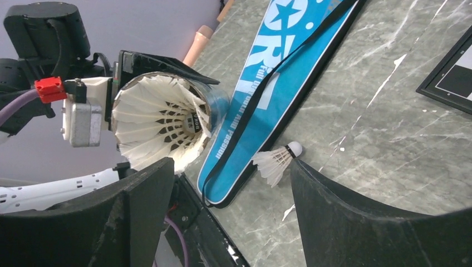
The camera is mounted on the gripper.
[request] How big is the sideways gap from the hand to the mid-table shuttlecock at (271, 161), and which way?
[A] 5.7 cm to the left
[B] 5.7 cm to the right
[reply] B
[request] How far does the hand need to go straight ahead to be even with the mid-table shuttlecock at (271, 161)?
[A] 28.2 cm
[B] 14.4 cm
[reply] B
